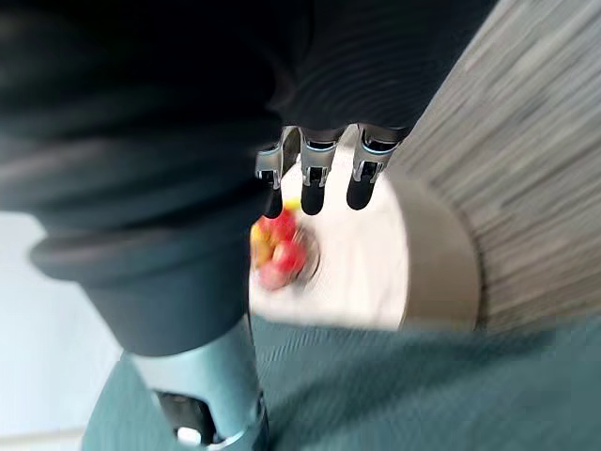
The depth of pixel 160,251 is 2.0 inches.
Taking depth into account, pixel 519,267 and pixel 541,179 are 6.6 inches apart.
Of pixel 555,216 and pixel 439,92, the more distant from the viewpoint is pixel 439,92.
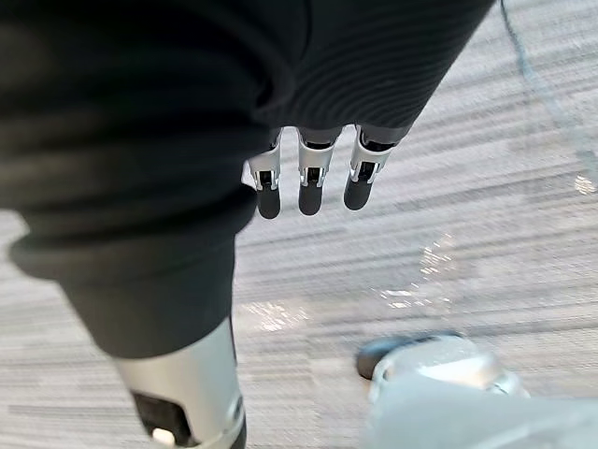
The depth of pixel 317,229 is 23.4 inches.
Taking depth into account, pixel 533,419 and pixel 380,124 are 8.5 inches apart.
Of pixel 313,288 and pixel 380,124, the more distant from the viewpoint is pixel 313,288.
